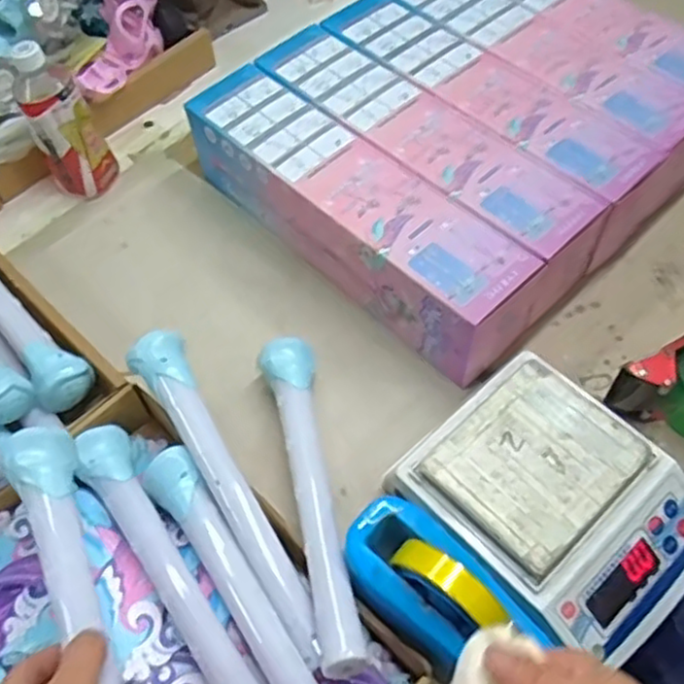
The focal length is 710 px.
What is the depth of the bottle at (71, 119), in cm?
79.3
